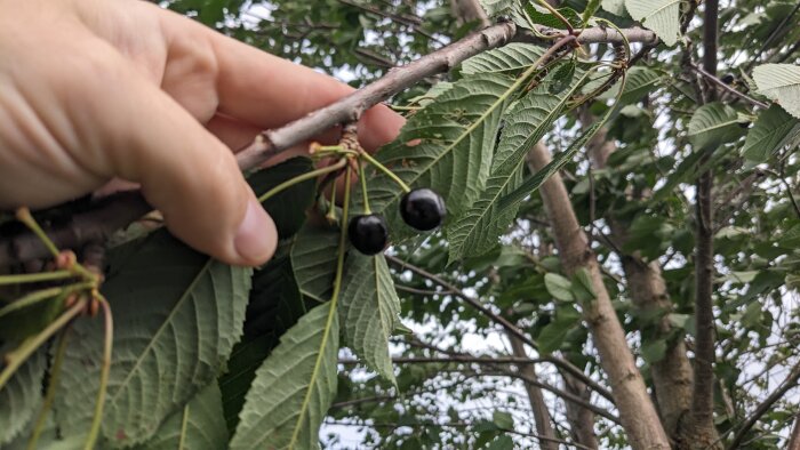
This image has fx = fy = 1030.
Q1. From this vantage point, how far off is the green leaf at pixel <153, 336> (cm)? Round it.
A1. The camera is 29 cm from the green leaf at pixel <153, 336>.

Q2. Which is the more distant of the spot at <766, 141> and the berry pair at pixel <410, 213>?
A2. The spot at <766, 141> is deeper.

Q3. How far into the scene is the spot at <210, 273>, counting from the camera (cm)? Round it.
A3. Roughly 31 cm from the viewpoint.

Q4. Estimate the distance from the camera to the spot at <349, 117>. (Unit: cm) Round it.
A4. It's 32 cm away.

Q5. Compute the depth of the spot at <426, 200> in camera coordinates. (Unit: cm) Round it.
A5. Looks like 32 cm.

Q6. Distance from the green leaf at pixel <153, 336> to the berry pair at pixel <410, 213> (cm)? Round it.
A6. 8 cm

